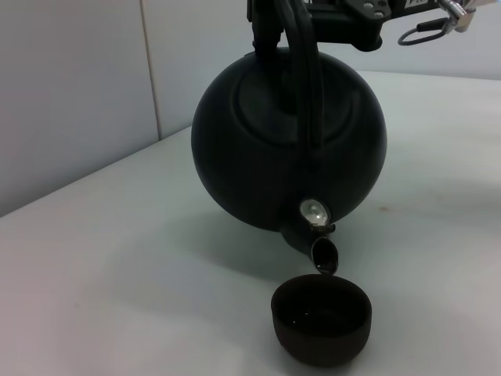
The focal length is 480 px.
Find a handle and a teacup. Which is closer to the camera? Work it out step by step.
Handle: at (300, 85), depth ≈ 23.9 cm
Teacup: at (322, 320), depth ≈ 26.5 cm
Comparison: 23.9 < 26.5
Answer: handle
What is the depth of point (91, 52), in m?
0.460
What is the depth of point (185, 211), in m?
0.404
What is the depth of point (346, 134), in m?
0.262
